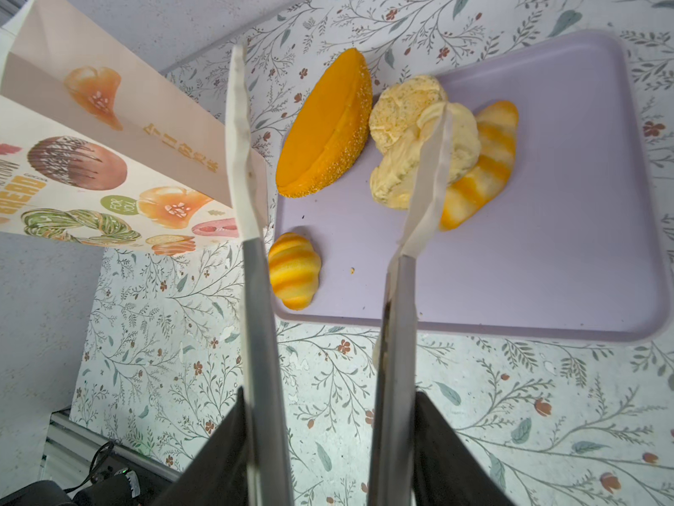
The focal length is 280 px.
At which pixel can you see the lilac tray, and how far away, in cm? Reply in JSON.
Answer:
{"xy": [568, 263], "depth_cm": 24.8}

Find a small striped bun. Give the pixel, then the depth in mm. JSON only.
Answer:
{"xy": [295, 275], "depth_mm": 328}

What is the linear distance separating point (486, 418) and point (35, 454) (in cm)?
83.3

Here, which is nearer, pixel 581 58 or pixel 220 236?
pixel 581 58

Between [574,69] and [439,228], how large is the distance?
191mm

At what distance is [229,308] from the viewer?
0.421 metres

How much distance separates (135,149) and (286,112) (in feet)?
0.790

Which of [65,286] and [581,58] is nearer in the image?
[581,58]

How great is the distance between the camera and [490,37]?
1.041 feet

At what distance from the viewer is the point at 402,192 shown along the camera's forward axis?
10.99 inches

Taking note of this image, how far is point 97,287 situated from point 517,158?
77.9 cm

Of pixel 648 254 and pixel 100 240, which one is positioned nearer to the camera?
pixel 648 254

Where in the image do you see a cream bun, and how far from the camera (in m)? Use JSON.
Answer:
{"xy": [409, 135], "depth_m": 0.247}

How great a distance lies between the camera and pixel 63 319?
2.001ft

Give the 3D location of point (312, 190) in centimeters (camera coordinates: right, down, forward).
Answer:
(-2.9, -7.0, 33.9)

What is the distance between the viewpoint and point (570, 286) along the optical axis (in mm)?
245

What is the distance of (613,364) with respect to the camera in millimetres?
226

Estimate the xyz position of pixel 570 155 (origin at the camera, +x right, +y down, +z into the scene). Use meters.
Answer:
(0.217, -0.085, 0.261)

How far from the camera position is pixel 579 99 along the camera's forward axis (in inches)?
10.42

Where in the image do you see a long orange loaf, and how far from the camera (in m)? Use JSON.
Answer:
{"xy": [328, 127], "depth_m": 0.314}

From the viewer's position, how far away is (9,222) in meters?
0.304
